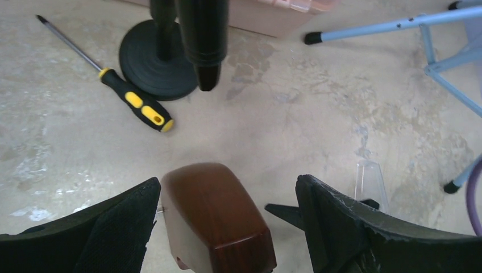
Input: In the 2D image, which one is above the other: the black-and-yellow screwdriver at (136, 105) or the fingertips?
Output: The black-and-yellow screwdriver at (136, 105)
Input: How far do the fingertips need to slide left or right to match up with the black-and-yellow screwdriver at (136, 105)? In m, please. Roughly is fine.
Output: Left by 0.12 metres
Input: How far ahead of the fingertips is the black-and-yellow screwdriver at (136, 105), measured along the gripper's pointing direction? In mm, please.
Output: Approx. 141 millimetres
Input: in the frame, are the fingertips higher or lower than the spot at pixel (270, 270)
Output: Higher
